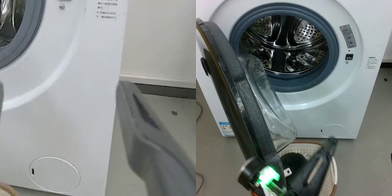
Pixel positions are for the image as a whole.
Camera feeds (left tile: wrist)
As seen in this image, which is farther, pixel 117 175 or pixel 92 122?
pixel 117 175

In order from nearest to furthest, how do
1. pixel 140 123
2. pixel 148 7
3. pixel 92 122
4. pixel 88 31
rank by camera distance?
1. pixel 140 123
2. pixel 88 31
3. pixel 92 122
4. pixel 148 7

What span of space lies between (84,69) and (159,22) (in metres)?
0.543

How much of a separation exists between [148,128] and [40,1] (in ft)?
1.321

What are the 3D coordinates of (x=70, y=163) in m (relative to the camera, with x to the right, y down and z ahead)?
(-0.058, 0.136, 0.608)

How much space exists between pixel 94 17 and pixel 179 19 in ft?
1.889

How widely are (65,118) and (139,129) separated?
1.513 feet

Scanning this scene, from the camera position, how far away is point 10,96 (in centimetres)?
54.4

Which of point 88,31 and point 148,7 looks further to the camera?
point 148,7

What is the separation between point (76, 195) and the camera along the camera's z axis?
664 millimetres

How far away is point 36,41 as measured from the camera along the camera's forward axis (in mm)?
482

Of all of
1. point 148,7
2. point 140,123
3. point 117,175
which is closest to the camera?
point 140,123

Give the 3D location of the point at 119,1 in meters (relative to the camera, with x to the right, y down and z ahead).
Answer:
(0.031, -0.141, 0.416)

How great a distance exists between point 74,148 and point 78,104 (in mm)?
108

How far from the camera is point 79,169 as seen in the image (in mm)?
614

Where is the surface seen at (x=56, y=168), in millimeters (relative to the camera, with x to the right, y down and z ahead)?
(-90, 151, 621)

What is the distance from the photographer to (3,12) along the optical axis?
83.6 centimetres

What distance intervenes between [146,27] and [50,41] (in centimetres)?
54.2

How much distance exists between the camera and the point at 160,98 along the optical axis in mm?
1085

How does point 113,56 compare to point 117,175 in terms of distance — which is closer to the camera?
point 113,56

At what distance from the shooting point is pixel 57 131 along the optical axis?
56.3 cm

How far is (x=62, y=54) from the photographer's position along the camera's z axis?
490mm

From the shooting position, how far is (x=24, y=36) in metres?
0.475
